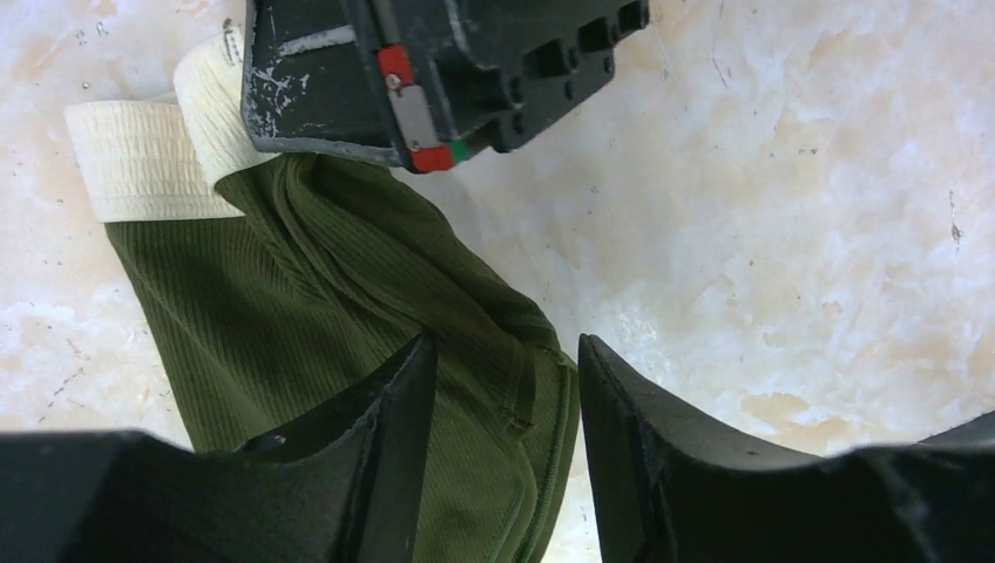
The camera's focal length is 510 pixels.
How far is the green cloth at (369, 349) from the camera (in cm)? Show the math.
Physical size: about 17.3 cm
Endpoints: (116, 223), (572, 450)
Apparent size = sqrt((572 - 116)^2 + (450 - 223)^2) = 509 px
Depth = focal length * physical size / apparent size = 510 * 17.3 / 509 = 17.3 cm
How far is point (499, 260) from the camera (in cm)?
19.2
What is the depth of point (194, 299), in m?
0.16
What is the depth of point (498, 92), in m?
0.07
